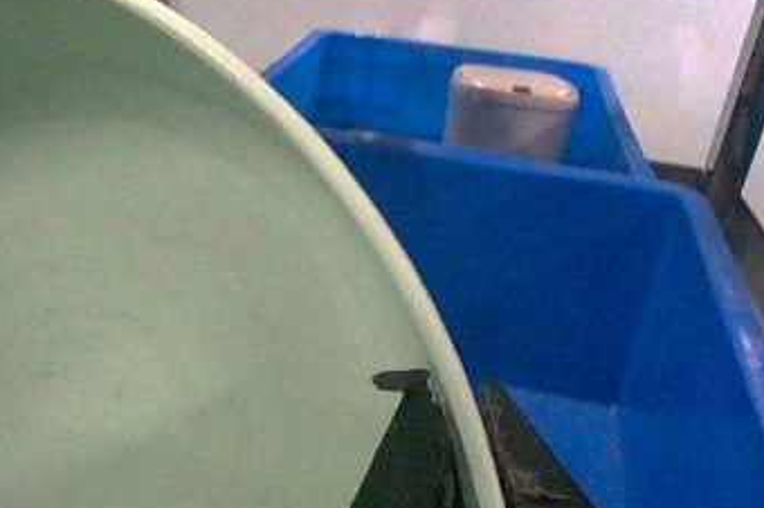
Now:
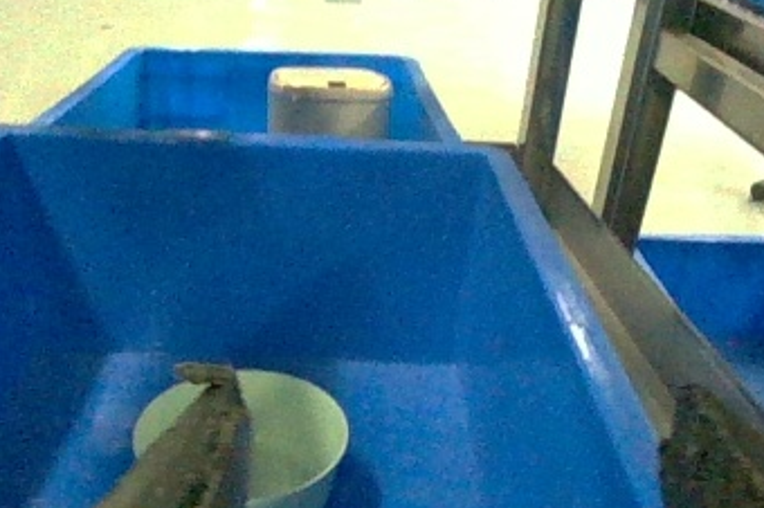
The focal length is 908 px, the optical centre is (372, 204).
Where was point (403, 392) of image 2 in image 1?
[559, 425]
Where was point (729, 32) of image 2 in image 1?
out of view
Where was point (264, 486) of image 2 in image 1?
hidden
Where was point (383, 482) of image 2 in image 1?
out of view
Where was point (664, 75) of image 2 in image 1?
out of view
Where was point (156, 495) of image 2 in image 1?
on the gripper
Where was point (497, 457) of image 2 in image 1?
out of view
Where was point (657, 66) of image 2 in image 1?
out of view
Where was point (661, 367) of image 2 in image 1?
out of view
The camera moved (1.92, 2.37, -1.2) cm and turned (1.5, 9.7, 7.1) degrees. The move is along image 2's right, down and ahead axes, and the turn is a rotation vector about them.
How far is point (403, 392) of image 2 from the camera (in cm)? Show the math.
Match in image 1: (559, 425)
Lens distortion: small
Corrected for the turn = (559, 425) rotated by (-1.5, -9.7, -7.1) degrees = (430, 430)
Disparity in y = 430 - 392 = 38 px
Pixels from centre = 430 - 204 = 226 px
Depth = (focal length * move down - pixels from centre * move ahead) / disparity = (908 * 2.37 - 226 * (-1.2)) / 38 = (2151.96 - (-271.2)) / 38 = 2423.16 / 38 = 63.8 cm
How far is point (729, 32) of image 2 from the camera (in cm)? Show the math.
Match in image 1: out of view, so can't triangulate
Depth: about 87.6 cm
